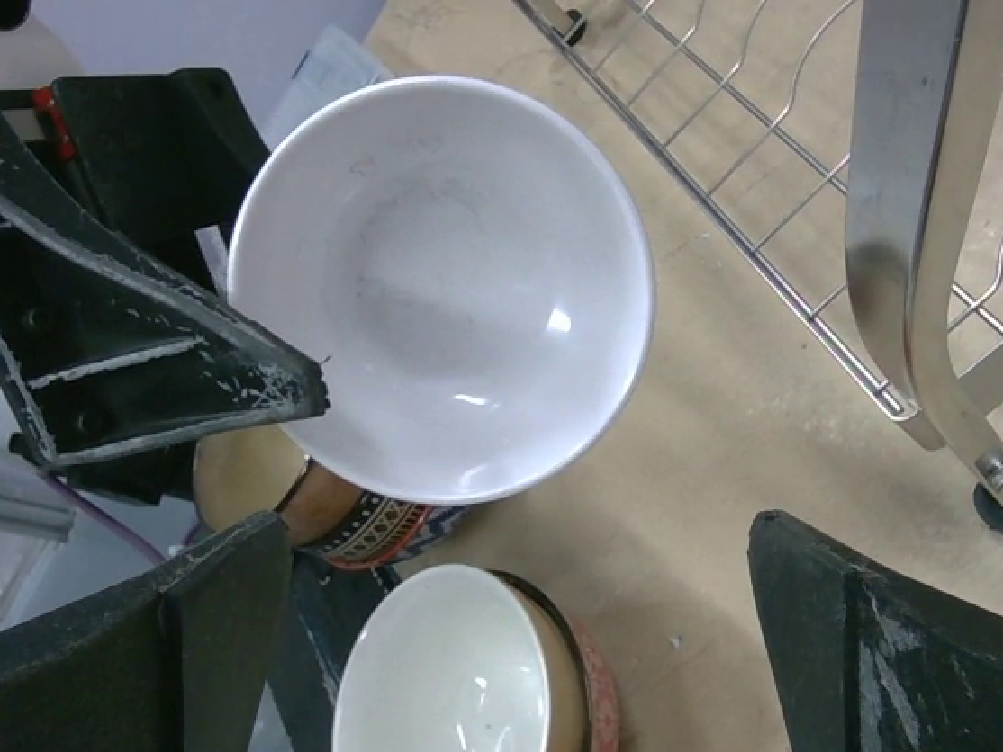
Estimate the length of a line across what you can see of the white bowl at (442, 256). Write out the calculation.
Real size ≈ 10.8 cm
Edges: (361, 89), (533, 482)
Size in the image = √((533 - 361)² + (482 - 89)²) = 429 px
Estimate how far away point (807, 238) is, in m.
0.33
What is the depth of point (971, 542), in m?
0.26
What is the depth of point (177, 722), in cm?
10.2
